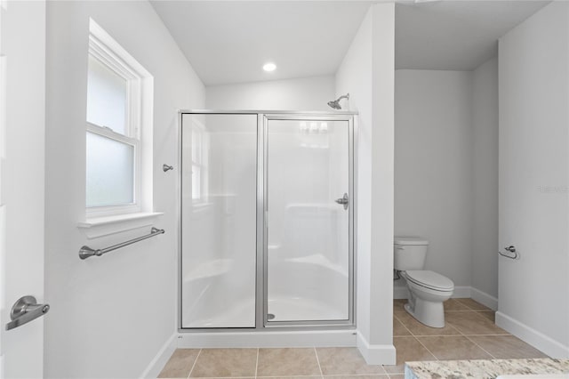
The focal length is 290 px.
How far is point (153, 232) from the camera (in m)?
1.160
